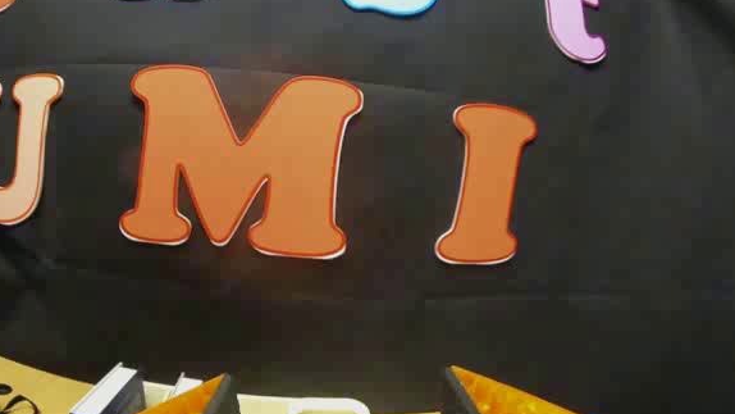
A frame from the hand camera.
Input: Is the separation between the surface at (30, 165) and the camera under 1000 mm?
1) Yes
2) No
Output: 1) Yes
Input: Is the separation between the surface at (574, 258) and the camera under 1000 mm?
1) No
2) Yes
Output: 2) Yes
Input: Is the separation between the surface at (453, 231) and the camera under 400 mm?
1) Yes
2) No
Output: 2) No
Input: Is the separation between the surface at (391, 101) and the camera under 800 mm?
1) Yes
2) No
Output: 1) Yes
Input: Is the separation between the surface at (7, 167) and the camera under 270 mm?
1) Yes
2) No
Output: 2) No
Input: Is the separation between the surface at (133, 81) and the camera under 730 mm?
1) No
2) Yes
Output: 2) Yes
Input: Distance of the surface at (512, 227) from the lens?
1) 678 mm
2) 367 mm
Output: 1) 678 mm
